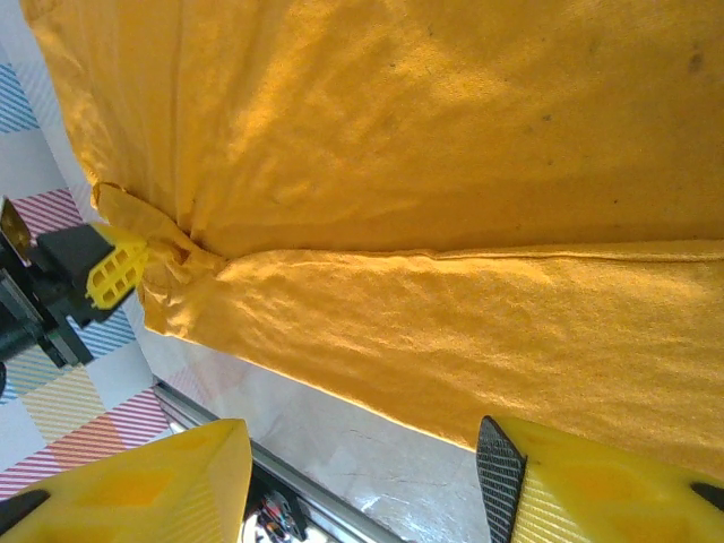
[request] Distance from camera to the spot at (720, 229): does it exceed 8.3 centimeters?
[reply] yes
[request] Distance from camera to the spot at (355, 291): does it exceed 50 centimeters?
[reply] no
[request] Distance from camera to the spot at (179, 508): does it exceed 3 centimeters?
[reply] yes
